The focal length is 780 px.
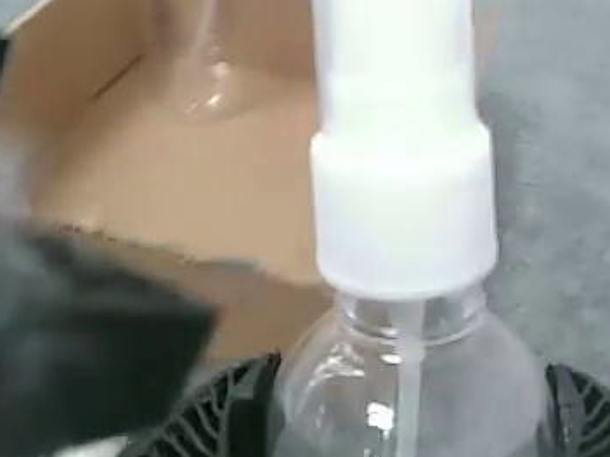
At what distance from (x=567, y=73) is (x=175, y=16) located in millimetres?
181

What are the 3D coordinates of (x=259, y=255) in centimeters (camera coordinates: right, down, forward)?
(-1.6, 0.9, 27.7)

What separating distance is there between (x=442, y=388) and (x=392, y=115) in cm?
3.9

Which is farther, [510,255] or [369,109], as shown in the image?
[510,255]

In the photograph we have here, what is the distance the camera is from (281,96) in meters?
0.340

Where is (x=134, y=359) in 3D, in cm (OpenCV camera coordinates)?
(-2.5, 2.0, 12.1)

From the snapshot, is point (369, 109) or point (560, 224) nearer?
point (369, 109)

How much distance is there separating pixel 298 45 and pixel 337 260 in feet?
0.815

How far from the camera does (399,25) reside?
8.5 centimetres

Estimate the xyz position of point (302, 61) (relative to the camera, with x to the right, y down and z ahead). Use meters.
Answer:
(-0.001, -0.072, 0.340)

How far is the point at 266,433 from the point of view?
119mm

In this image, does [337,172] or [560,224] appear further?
[560,224]

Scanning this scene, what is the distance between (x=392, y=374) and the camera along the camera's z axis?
10.4 cm

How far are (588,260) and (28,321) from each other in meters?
0.216

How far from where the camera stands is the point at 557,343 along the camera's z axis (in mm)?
251

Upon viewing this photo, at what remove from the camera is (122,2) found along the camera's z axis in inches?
12.96

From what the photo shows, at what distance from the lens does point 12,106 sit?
286 millimetres

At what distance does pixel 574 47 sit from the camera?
37.7 centimetres

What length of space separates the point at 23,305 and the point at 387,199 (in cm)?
5.4

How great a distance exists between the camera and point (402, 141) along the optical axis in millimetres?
91
